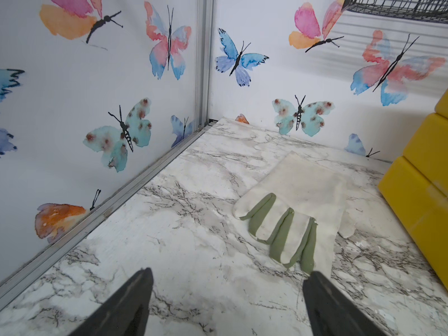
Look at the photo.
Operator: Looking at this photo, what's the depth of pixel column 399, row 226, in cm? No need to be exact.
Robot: 30 centimetres
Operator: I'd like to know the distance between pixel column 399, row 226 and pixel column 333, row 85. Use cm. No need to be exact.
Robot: 32 centimetres
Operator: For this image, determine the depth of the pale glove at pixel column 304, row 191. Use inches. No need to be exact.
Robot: 13 inches
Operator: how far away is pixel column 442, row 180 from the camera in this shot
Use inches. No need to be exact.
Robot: 10 inches
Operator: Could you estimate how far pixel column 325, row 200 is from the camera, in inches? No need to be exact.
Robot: 12 inches
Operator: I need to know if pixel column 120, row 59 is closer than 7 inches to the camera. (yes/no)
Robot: No
